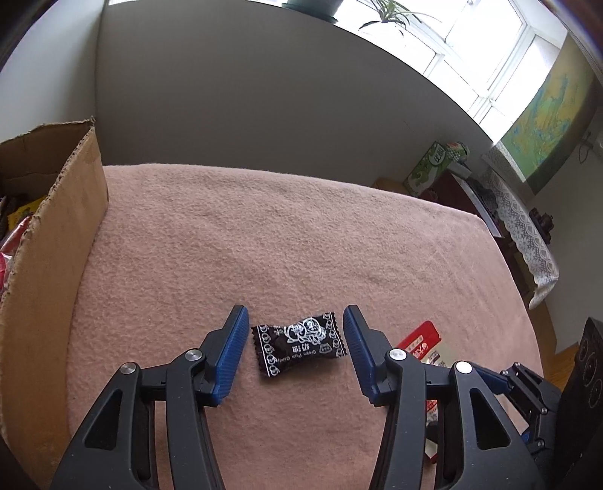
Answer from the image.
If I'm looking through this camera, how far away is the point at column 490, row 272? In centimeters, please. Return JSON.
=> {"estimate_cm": 26.6}
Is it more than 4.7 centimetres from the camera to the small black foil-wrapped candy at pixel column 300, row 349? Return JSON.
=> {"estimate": true}
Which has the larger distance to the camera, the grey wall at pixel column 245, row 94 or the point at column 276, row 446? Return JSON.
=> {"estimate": "grey wall at pixel column 245, row 94"}
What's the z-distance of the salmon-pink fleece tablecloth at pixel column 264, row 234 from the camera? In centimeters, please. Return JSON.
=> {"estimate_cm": 15.9}
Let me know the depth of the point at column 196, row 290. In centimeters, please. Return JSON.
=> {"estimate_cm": 11.9}
